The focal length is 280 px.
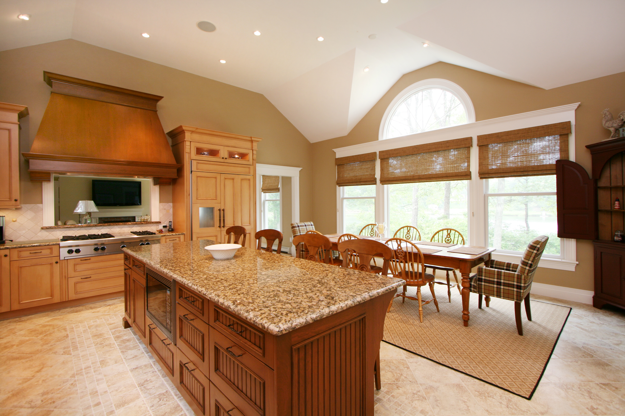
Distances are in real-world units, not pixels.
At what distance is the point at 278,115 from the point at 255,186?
2095 mm

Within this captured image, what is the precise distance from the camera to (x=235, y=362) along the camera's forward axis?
1200 millimetres

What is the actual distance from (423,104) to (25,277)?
6.27 meters

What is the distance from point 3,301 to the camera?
312 cm

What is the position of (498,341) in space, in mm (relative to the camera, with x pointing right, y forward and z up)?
(1748, 2609, -1258)

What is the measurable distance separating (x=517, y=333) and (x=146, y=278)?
3458mm

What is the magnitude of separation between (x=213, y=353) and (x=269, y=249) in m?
1.58

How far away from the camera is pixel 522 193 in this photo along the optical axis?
4.03 meters

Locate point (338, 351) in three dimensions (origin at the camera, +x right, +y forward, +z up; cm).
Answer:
(11, 119, -62)

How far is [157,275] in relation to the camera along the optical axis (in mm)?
1956

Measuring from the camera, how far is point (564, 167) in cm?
358

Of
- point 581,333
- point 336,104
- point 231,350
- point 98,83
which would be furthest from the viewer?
point 336,104

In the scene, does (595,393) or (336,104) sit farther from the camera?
(336,104)

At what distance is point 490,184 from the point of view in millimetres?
4328

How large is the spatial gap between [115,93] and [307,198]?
4.24 meters

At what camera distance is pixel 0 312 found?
3125 mm

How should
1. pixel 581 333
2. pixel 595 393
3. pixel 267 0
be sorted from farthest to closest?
pixel 267 0, pixel 581 333, pixel 595 393

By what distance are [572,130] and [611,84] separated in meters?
0.61

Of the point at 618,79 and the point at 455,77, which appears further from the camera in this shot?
the point at 455,77

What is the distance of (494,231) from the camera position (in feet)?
14.1

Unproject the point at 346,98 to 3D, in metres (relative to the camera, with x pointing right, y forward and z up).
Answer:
(0.65, 5.28, 2.08)

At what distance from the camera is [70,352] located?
8.18ft
